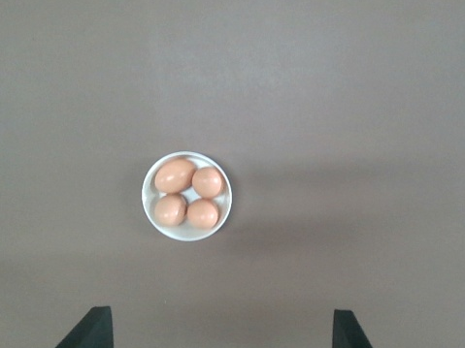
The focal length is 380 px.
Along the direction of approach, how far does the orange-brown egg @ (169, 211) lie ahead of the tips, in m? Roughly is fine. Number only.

0.33

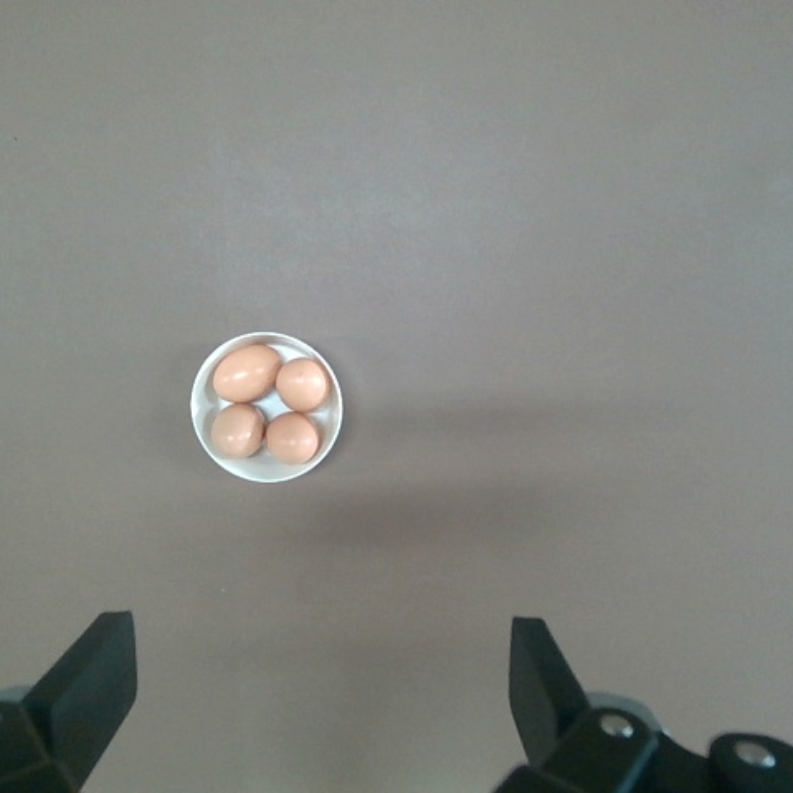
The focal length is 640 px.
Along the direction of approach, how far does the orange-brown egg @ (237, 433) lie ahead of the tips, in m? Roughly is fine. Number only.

0.34

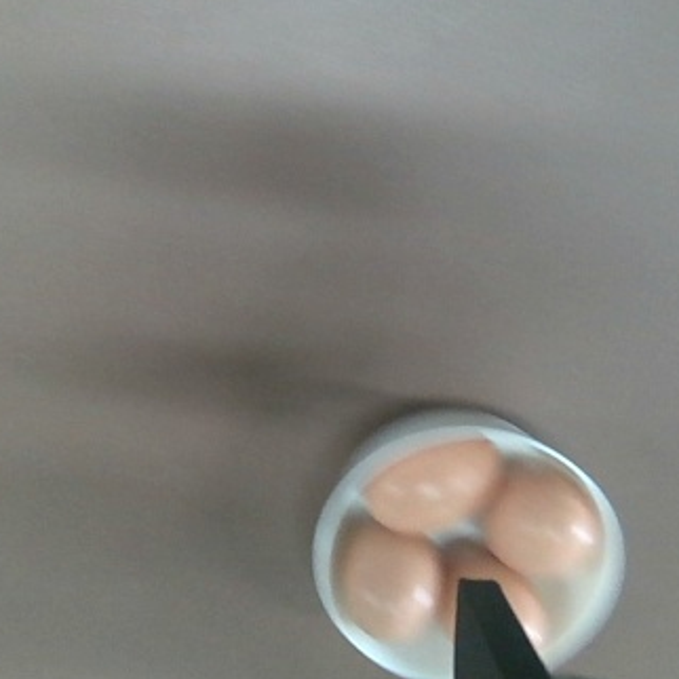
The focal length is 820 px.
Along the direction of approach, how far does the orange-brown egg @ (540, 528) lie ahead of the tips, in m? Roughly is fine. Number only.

0.15

